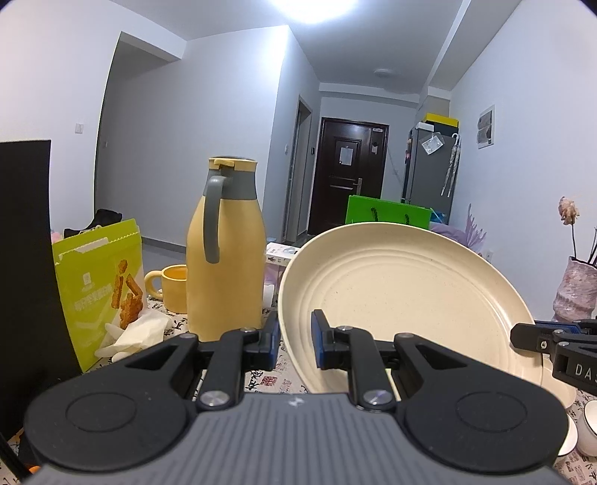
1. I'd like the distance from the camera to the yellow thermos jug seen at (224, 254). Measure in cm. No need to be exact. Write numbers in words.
forty-two centimetres
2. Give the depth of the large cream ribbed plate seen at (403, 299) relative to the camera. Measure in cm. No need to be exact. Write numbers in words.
twenty centimetres
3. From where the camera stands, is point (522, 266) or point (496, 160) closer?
point (522, 266)
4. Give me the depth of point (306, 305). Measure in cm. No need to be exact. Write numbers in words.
eighteen centimetres
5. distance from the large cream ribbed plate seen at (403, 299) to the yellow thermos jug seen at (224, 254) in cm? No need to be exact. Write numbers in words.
twenty-nine centimetres
